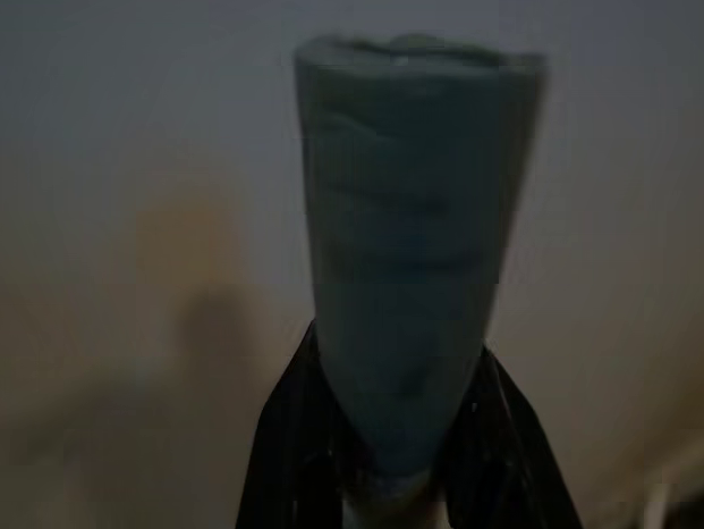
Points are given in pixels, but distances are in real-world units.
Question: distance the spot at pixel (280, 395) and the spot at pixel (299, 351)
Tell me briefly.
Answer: Estimated: 0.8 centimetres.

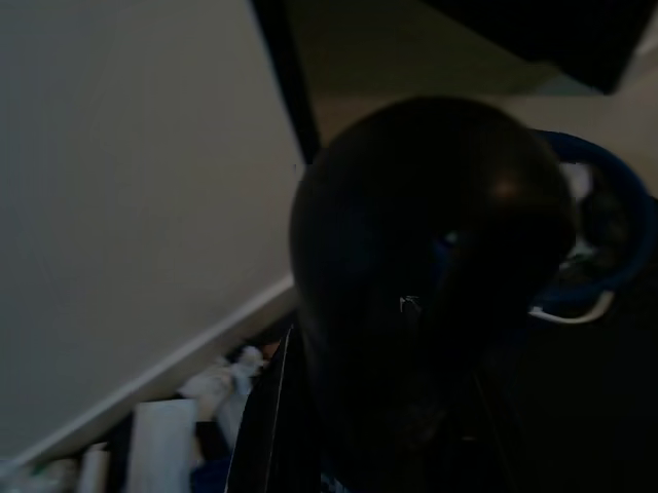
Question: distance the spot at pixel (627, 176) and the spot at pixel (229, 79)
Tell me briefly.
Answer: Estimated: 50.2 centimetres.

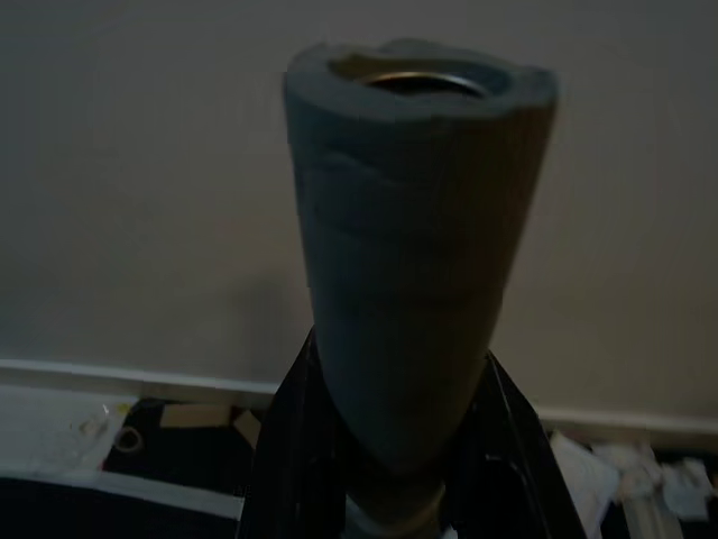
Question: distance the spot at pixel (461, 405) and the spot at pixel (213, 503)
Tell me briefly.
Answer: Estimated: 82.8 centimetres.

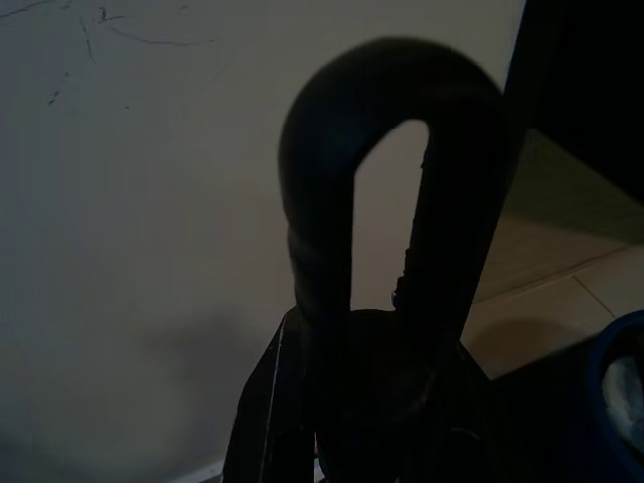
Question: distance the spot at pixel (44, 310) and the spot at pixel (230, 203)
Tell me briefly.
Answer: Estimated: 17.2 centimetres.

